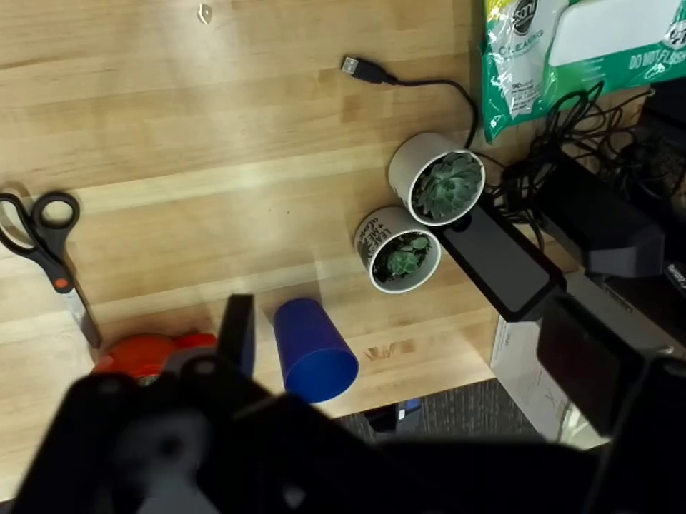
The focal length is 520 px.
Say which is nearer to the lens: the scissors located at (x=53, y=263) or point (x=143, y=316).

The scissors located at (x=53, y=263).

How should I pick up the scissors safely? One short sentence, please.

Hold them by the black handles and keep your fingers away from the blades.

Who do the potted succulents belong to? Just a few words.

Can't tell from the photo.

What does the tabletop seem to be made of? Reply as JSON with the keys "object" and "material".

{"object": "tabletop", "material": "wood"}

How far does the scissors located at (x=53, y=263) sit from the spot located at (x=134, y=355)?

0.121 m.

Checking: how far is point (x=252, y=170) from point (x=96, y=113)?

0.145 m.

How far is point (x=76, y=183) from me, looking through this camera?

0.443 m.

